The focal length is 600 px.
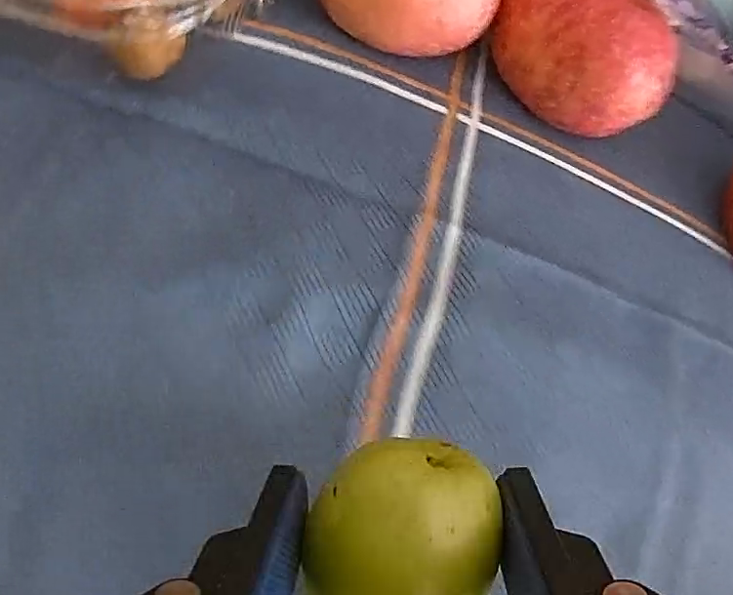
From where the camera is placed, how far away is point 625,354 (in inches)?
8.07

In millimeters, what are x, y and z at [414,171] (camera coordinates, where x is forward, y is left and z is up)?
(205, -16, 44)

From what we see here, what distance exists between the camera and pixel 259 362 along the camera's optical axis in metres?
0.171

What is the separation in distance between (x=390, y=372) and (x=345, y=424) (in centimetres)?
2.2

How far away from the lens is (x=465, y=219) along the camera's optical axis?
8.00 inches

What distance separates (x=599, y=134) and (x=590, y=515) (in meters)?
0.151

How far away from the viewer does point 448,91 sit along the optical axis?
22.4 centimetres

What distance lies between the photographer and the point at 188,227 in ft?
0.582

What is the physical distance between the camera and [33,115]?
174 millimetres

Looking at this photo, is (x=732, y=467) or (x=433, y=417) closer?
(x=433, y=417)

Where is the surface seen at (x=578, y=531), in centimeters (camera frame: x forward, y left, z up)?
(18.0, -7.0, -7.8)

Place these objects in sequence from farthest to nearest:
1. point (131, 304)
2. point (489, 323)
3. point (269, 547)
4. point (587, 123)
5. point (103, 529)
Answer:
1. point (587, 123)
2. point (489, 323)
3. point (131, 304)
4. point (103, 529)
5. point (269, 547)

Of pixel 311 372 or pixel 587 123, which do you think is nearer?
pixel 311 372

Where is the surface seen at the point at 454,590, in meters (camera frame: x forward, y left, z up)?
(0.095, -0.015, -0.051)

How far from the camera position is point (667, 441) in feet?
0.651

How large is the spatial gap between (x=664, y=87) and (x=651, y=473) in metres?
0.151

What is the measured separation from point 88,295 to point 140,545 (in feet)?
0.239

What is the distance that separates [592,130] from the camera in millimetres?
224

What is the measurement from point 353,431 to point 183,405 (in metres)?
0.050

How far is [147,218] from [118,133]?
3.4cm

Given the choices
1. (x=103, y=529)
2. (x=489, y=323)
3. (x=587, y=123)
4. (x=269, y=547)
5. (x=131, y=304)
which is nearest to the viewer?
(x=269, y=547)

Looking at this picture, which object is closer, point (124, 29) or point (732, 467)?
point (124, 29)

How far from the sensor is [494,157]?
0.217 meters
